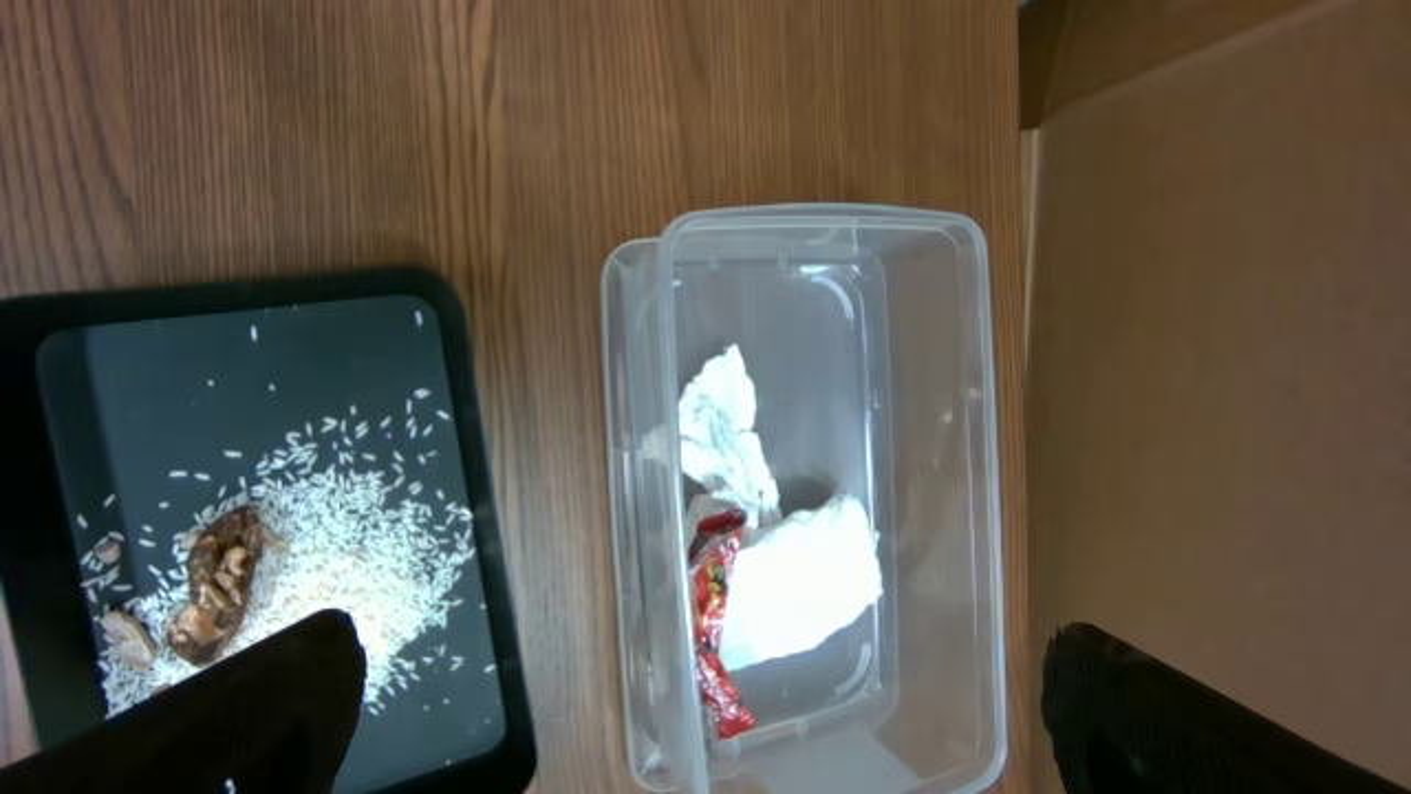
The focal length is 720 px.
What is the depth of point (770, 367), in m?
0.45
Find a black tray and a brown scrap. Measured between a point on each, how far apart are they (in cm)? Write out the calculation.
Black tray: pixel (223, 356), depth ≈ 33.2 cm
Brown scrap: pixel (217, 578), depth ≈ 31.8 cm
Offset across the image ≈ 10.1 cm
Depth offset = 33.2 - 31.8 = 1.4 cm
Distance = sqrt(offset across the image^2 + depth offset^2) = sqrt(10.1^2 + 1.4^2) = 10.2 cm
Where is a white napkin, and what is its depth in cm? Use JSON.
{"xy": [805, 578], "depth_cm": 42.1}
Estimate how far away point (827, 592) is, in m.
0.43
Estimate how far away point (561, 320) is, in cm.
39.9
